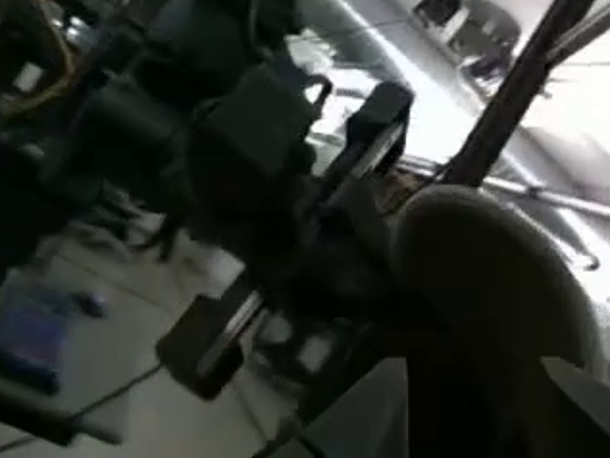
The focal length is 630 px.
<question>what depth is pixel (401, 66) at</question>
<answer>435.4 cm</answer>
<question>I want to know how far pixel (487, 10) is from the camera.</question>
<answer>368.5 cm</answer>
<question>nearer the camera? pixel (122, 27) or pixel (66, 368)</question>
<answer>Pixel (122, 27)</answer>
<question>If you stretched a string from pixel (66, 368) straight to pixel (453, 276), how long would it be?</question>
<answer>98.2 cm</answer>
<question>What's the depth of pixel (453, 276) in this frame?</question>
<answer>24.6 cm</answer>
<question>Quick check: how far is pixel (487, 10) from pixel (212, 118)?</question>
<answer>383.7 cm</answer>
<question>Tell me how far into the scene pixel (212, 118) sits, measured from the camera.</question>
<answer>24.5 cm</answer>
